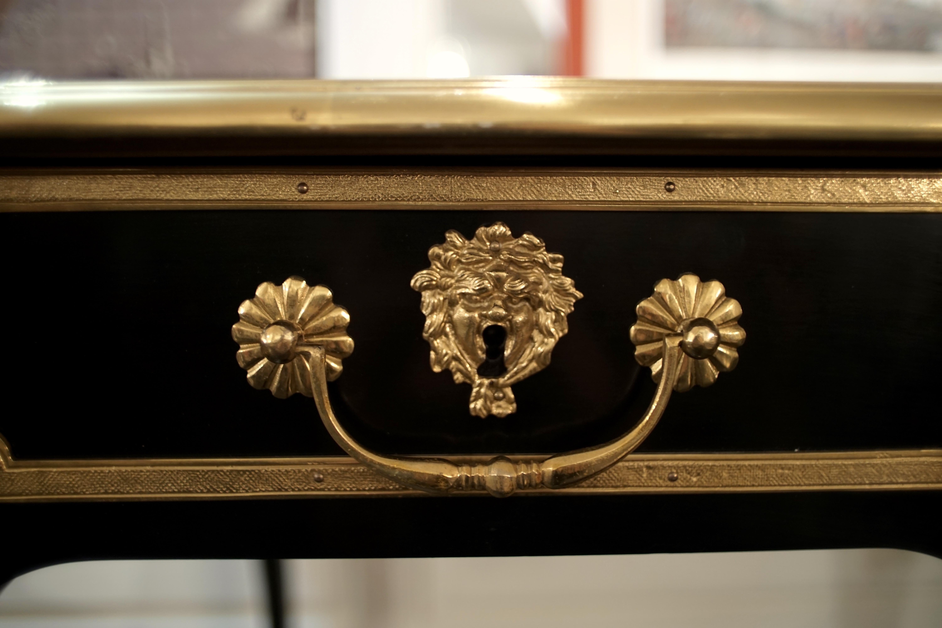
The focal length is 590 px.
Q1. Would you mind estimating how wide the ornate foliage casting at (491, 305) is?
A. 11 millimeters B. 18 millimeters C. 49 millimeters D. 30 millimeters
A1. C

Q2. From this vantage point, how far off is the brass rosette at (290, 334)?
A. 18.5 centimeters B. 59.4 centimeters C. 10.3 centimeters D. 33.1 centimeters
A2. A

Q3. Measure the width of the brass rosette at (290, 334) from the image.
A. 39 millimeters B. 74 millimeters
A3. A

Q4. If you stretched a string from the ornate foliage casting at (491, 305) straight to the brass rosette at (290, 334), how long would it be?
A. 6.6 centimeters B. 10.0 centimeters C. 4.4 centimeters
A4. A

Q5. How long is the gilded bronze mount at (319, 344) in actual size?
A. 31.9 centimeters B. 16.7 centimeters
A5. B

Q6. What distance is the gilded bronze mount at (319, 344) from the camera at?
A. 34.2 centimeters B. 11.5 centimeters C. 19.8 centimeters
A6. C

